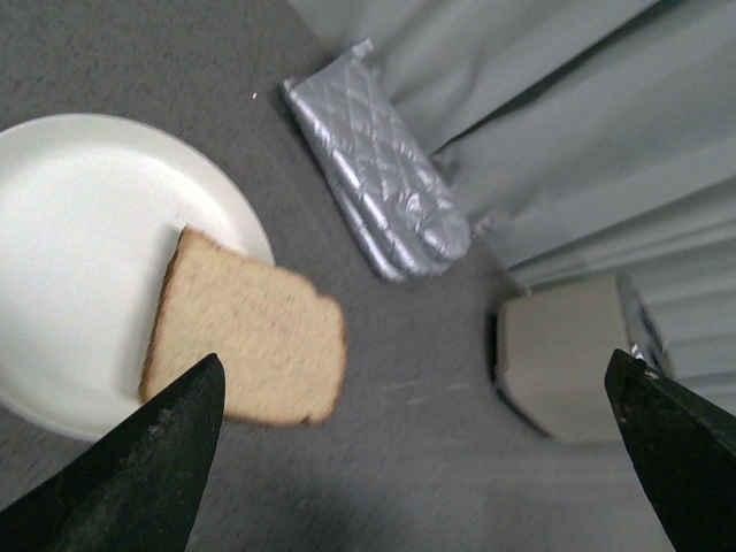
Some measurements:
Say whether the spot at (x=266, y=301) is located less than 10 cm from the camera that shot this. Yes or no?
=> No.
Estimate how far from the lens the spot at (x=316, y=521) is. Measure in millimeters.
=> Roughly 324 mm.
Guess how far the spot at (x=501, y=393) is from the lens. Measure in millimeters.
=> 604 mm from the camera.
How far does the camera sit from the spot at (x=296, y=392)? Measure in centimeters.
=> About 30.5 cm from the camera.
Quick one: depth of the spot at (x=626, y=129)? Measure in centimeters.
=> Its depth is about 53.8 cm.
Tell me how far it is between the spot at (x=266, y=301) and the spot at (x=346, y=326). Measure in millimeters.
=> ~119 mm
